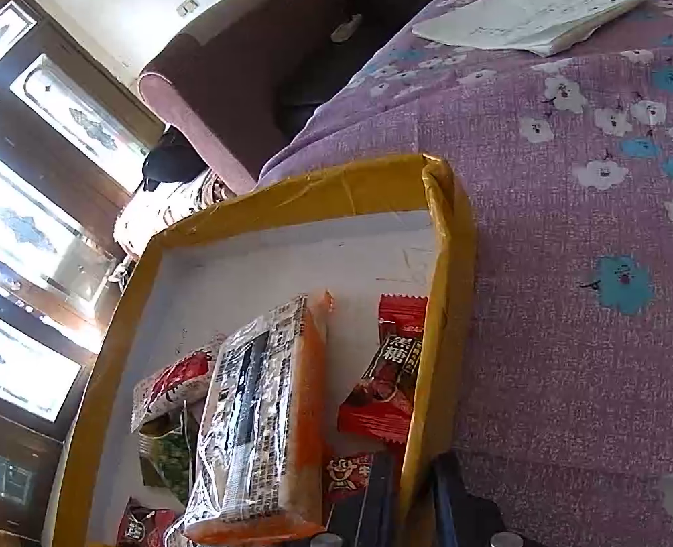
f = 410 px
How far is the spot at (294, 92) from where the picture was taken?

49.8 inches

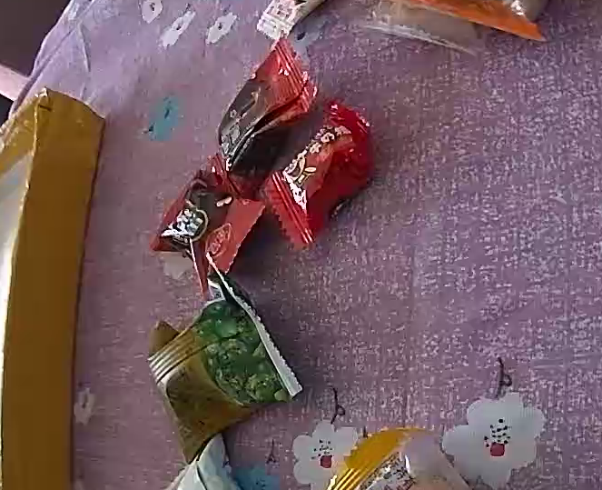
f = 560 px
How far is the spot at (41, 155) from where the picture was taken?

10.4 inches

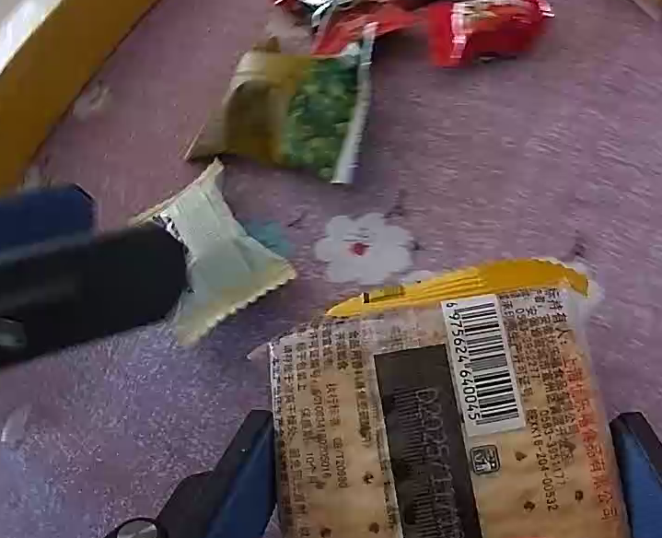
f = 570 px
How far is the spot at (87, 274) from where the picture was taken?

3.6 inches

